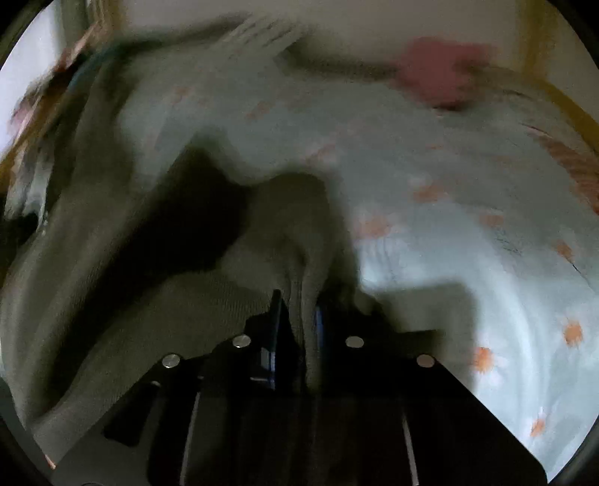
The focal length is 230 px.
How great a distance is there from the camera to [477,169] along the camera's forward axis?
0.221 meters

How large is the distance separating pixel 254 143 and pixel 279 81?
0.678ft

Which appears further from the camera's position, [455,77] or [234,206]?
[455,77]

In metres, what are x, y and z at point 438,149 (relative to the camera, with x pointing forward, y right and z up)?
(0.244, 0.181, 0.123)

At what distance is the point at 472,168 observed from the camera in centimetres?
22.3

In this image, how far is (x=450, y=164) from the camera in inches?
8.87

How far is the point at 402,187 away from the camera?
205 millimetres

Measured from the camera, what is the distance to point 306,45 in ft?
2.061

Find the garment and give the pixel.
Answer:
(300, 239)

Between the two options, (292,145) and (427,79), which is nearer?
(292,145)

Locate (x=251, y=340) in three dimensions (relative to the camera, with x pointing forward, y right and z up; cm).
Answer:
(8.0, -1.8, -3.6)

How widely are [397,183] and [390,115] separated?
166 millimetres

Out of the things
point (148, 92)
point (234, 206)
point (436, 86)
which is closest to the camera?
point (234, 206)

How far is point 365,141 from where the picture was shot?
25.1cm

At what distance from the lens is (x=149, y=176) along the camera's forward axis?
252mm

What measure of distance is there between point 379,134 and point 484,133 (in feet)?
0.752

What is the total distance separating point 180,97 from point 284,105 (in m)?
0.162

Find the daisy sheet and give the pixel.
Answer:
(486, 262)

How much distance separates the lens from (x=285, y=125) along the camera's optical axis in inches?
11.07
